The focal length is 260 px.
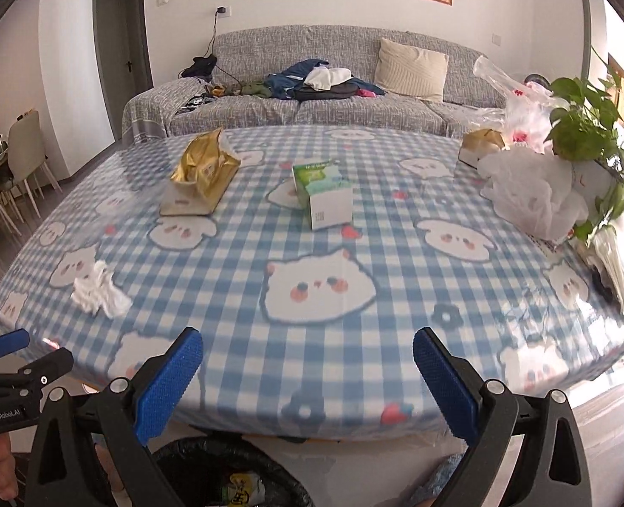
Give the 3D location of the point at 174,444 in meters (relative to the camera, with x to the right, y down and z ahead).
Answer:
(-0.201, 0.277, 0.267)

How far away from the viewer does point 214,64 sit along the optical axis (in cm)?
128.9

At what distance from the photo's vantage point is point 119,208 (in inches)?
13.71

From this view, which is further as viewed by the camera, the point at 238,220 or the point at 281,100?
the point at 281,100

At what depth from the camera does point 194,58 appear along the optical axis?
4.515 feet

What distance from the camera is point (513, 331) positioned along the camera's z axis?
7.42 inches

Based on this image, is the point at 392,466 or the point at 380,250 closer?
the point at 380,250

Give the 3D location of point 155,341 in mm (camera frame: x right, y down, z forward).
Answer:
(-137, 76, 190)

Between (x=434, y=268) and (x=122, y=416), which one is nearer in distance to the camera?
(x=122, y=416)

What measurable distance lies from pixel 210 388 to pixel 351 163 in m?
0.383

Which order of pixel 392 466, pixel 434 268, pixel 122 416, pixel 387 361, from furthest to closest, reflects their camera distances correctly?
pixel 392 466 > pixel 434 268 > pixel 387 361 > pixel 122 416

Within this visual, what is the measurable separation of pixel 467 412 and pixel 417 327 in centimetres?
14.8

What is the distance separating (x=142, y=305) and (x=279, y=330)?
5.61 inches

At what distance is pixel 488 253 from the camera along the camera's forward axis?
10.37 inches

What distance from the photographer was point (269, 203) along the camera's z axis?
33.3 cm

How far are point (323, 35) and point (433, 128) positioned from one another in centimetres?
95.4

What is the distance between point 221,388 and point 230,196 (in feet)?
0.855

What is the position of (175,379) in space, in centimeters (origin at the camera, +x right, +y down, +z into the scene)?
(-5.1, 4.7, 8.0)

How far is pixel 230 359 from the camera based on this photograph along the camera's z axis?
183 millimetres

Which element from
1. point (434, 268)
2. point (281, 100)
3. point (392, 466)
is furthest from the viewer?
point (281, 100)

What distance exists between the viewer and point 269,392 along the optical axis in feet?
0.543

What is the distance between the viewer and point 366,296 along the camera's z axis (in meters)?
0.226

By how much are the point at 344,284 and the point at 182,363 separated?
6.71 inches
